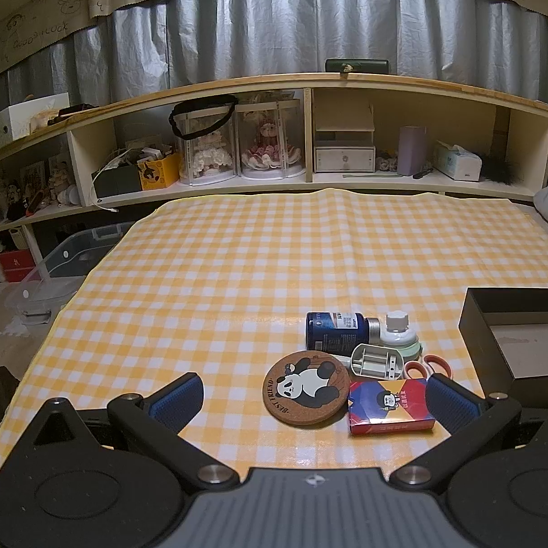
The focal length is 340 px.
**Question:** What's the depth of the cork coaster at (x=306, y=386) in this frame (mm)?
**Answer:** 354 mm

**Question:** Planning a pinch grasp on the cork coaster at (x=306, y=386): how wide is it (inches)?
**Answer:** 3.7 in

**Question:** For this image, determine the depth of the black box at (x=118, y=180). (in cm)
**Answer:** 83.6 cm

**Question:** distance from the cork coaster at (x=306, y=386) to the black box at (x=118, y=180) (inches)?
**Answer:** 34.1 in

